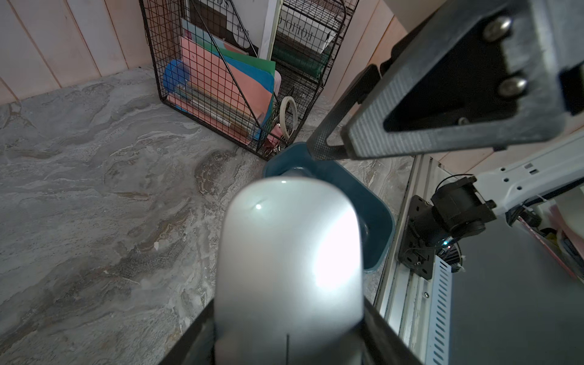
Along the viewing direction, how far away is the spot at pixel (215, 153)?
42.1 centimetres from the camera.
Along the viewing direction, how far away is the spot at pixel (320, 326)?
6.7 centimetres from the camera.
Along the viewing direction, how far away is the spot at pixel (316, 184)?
8.0 centimetres from the camera.
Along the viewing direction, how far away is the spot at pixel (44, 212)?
28.3 centimetres from the camera.
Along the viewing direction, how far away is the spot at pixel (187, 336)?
7.0 centimetres from the camera.
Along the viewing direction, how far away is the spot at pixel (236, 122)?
44.5 centimetres from the camera.
